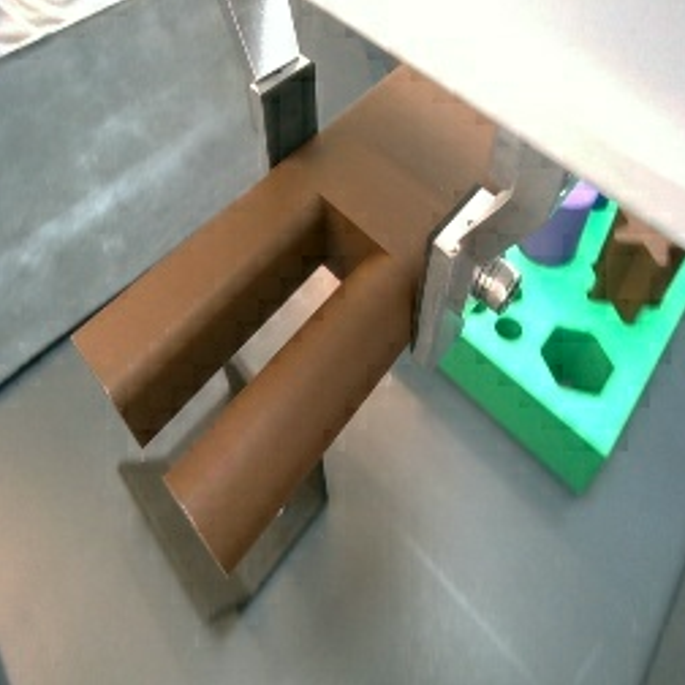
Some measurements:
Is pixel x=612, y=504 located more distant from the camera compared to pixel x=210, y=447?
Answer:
Yes
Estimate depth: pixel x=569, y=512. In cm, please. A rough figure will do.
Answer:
32
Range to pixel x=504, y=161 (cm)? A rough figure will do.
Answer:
10
